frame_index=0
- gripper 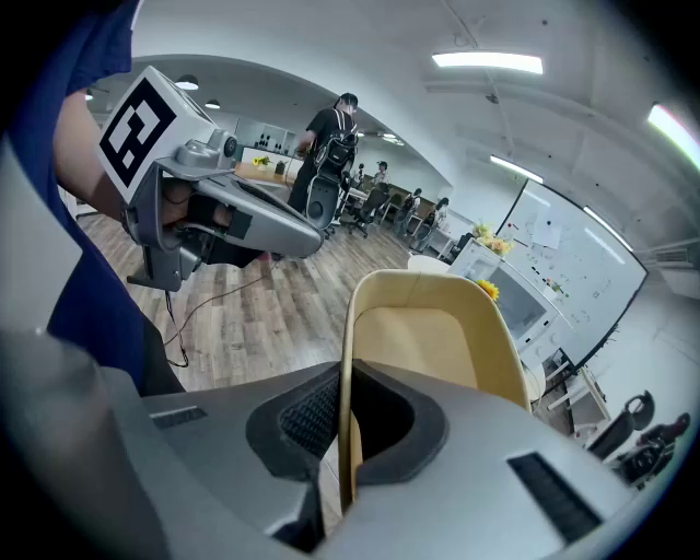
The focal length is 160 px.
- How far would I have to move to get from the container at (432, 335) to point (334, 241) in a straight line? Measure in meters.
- approximately 2.55 m
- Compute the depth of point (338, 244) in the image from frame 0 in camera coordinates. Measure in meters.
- approximately 2.53 m
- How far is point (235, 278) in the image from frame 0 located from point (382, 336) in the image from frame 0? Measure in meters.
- approximately 1.48 m
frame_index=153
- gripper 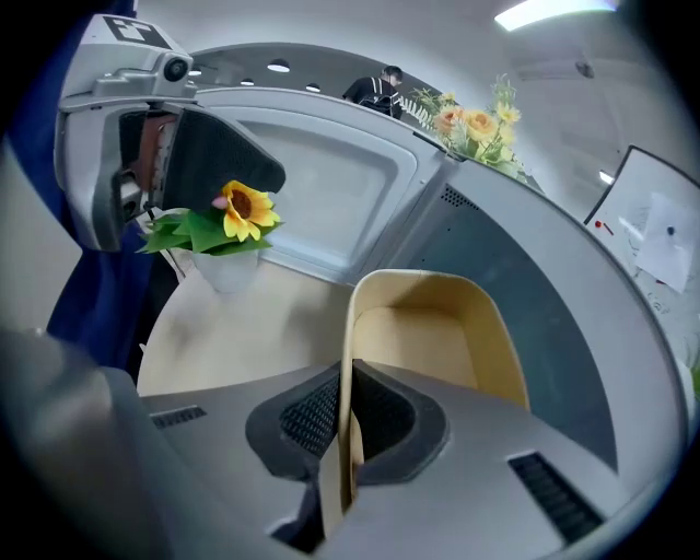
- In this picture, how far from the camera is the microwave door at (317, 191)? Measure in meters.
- approximately 0.19 m
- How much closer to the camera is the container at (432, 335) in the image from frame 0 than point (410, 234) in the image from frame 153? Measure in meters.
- 0.07 m
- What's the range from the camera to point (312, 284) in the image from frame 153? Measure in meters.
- approximately 0.28 m
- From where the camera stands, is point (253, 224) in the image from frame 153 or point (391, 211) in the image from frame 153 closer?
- point (253, 224) in the image from frame 153
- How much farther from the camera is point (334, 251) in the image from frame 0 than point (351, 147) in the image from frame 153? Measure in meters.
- 2.16 m
